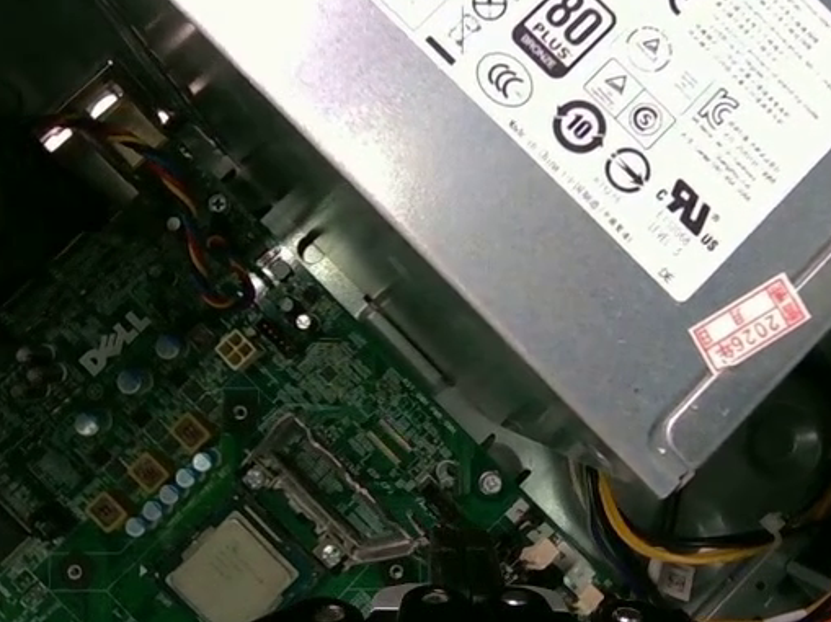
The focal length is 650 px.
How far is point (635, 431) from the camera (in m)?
0.081
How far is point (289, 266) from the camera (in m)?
0.218
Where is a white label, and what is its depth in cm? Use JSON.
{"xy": [614, 93], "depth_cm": 8.2}
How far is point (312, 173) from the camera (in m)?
0.101
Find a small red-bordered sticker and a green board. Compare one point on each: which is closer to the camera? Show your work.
Small red-bordered sticker: pixel (748, 322), depth: about 8.2 cm
Green board: pixel (61, 438), depth: about 21.5 cm
Depths: 8.2 < 21.5
Answer: small red-bordered sticker
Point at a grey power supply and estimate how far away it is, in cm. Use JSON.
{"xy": [404, 160], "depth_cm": 8.1}
